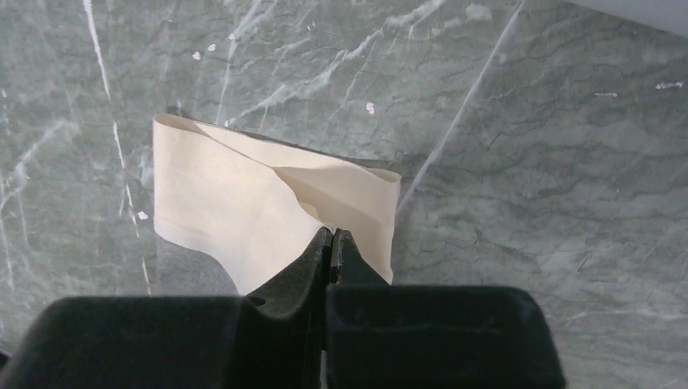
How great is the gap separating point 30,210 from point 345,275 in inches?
12.71

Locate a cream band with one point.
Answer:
(227, 203)

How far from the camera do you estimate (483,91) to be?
0.445 feet

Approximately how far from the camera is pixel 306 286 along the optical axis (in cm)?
8.5

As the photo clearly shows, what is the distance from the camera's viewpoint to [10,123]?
0.25 meters

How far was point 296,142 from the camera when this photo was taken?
0.567 ft

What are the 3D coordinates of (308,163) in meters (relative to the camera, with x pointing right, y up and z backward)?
(-0.020, 0.015, -0.174)

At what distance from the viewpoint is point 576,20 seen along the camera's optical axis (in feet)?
0.38

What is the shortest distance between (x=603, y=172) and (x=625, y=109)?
0.02 metres

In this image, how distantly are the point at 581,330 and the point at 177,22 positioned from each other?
0.24m

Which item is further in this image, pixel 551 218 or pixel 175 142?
pixel 175 142

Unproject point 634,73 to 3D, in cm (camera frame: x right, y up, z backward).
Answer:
(9.6, 4.0, -11.7)

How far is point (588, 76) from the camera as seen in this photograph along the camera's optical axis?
0.12 metres

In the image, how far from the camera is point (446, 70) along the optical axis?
13.7cm

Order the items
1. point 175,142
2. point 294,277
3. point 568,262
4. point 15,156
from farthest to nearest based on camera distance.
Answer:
point 15,156
point 175,142
point 568,262
point 294,277

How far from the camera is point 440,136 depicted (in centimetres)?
14.8

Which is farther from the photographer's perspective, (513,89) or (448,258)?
(448,258)

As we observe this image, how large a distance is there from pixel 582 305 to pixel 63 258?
0.37m
